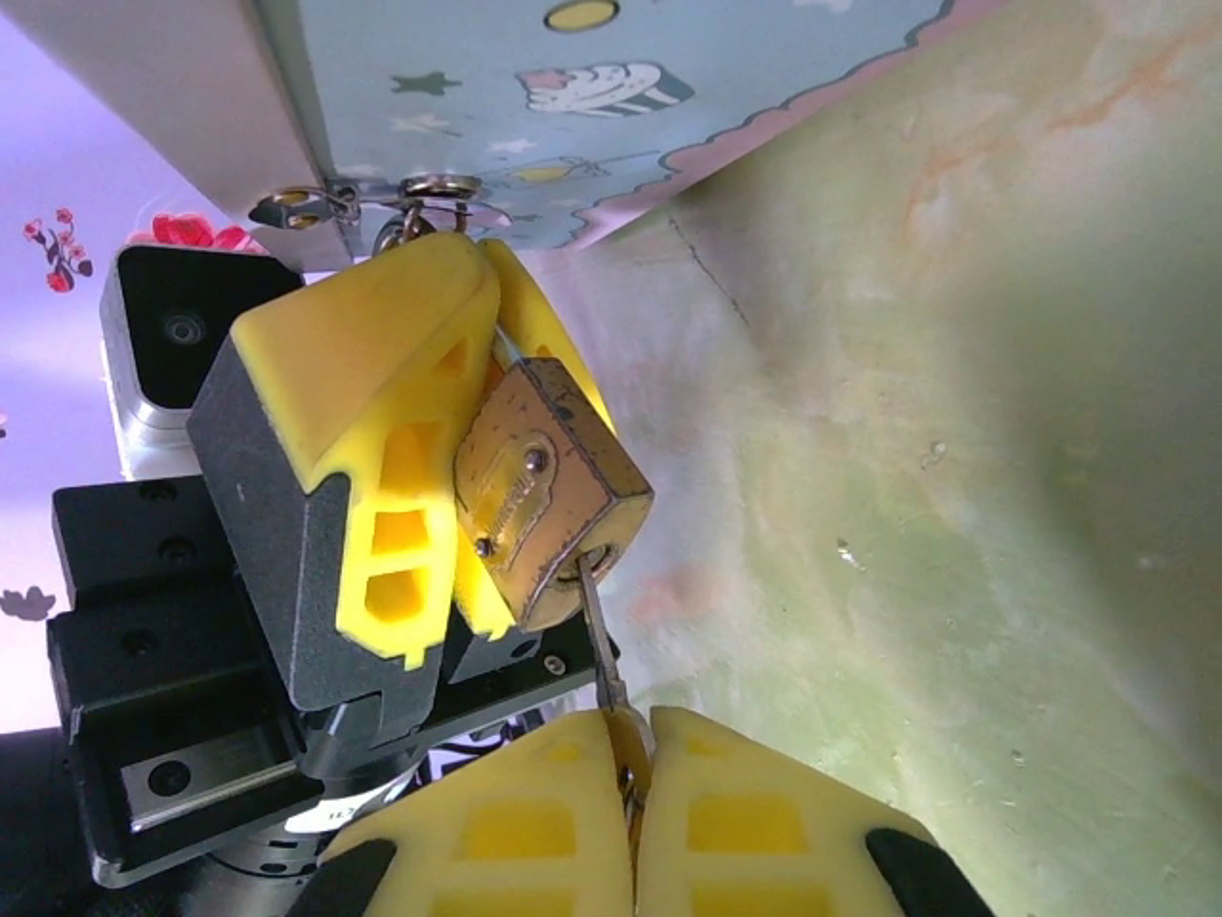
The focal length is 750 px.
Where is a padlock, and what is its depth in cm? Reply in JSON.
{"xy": [545, 493], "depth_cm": 9.5}
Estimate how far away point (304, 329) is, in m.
0.10
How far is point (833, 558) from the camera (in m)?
0.11
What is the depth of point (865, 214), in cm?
9.1
